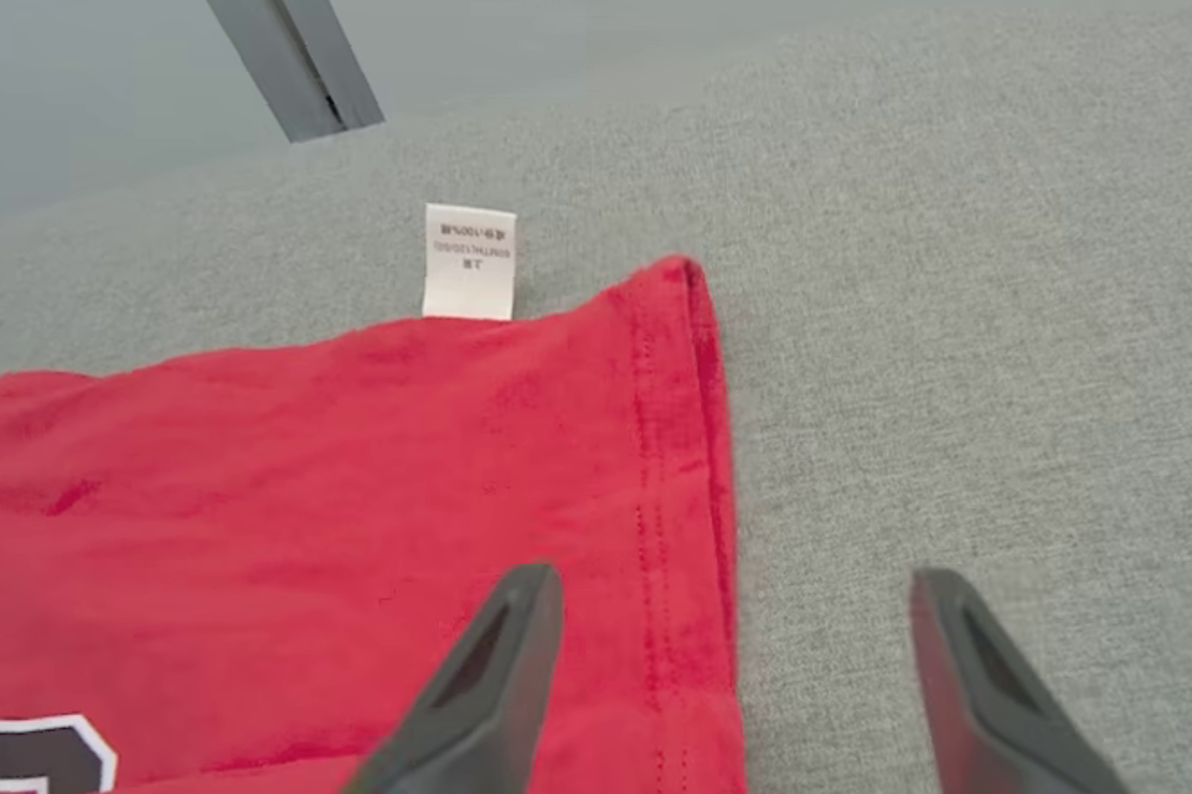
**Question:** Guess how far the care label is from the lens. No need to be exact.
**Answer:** About 10 inches.

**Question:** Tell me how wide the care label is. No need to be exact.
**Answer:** About 1 inch.

